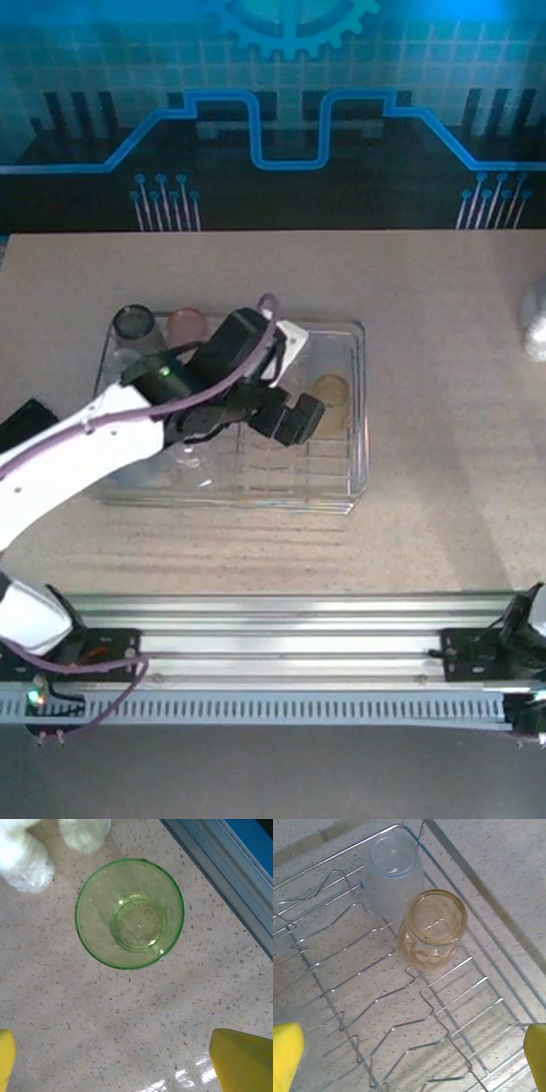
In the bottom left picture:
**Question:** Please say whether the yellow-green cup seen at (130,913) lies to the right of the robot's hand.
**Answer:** Yes.

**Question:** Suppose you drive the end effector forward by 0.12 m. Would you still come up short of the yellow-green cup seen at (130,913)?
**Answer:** Yes.

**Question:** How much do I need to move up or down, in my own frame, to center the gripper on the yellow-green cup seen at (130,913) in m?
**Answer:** 0.013 m up in the tool frame.

